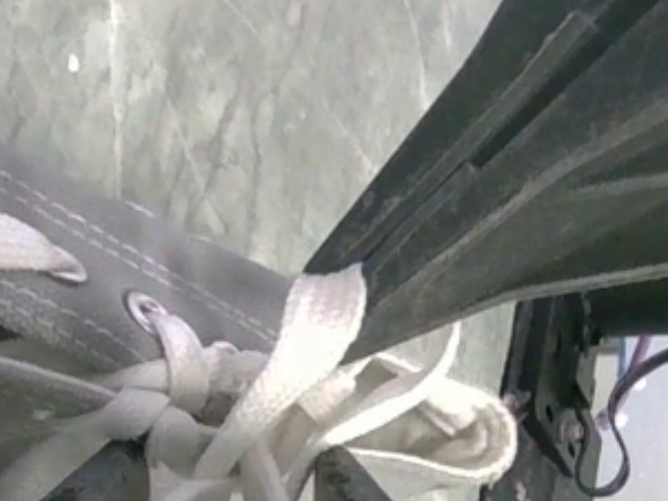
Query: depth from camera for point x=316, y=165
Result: About 30.6 cm.
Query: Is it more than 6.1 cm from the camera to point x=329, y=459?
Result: Yes.
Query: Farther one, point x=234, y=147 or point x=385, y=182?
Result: Point x=234, y=147.
